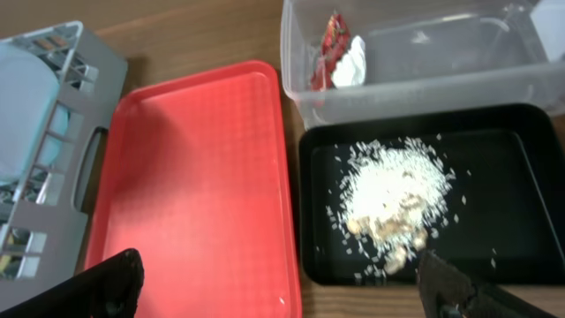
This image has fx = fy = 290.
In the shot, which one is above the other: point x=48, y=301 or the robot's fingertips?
The robot's fingertips appear above point x=48, y=301 in the shot.
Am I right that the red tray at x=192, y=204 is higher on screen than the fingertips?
Yes.
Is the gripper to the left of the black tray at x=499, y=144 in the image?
Yes
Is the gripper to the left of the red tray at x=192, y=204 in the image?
No
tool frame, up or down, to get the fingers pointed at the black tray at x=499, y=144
Move the gripper down.
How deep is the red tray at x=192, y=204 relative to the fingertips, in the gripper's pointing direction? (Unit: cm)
Estimated 26.9cm.
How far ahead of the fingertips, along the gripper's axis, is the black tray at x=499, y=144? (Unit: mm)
243mm from the fingertips.
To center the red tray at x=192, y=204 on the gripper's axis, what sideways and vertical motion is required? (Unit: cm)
Move 12.5cm left and 15.7cm down.
